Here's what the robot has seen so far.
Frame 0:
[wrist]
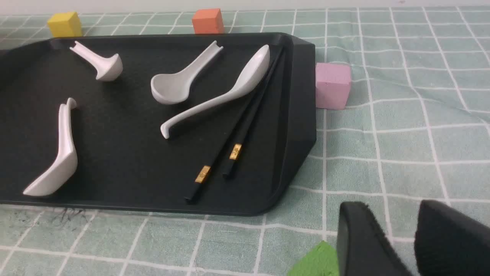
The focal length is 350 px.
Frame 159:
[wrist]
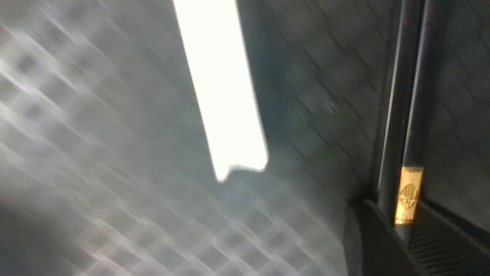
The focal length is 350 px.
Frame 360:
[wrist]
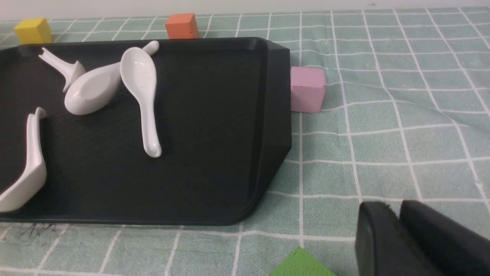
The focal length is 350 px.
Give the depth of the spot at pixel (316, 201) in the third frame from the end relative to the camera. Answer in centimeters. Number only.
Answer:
28.5
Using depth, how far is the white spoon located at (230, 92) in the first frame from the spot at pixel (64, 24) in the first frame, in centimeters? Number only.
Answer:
32.5
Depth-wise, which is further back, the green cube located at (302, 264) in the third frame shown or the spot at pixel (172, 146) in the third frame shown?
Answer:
spot at pixel (172, 146) in the third frame shown
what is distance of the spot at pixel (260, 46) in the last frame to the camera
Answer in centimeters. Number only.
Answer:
46.1
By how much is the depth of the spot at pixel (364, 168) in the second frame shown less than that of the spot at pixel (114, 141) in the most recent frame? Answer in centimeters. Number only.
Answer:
24.0
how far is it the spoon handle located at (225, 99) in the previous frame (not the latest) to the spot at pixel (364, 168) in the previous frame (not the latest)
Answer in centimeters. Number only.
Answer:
5.1
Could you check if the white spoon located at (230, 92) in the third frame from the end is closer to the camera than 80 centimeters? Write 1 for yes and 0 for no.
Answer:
1
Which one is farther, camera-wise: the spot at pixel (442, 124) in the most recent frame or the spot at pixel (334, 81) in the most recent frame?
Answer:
spot at pixel (334, 81) in the most recent frame
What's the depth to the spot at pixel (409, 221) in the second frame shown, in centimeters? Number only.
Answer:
11.6
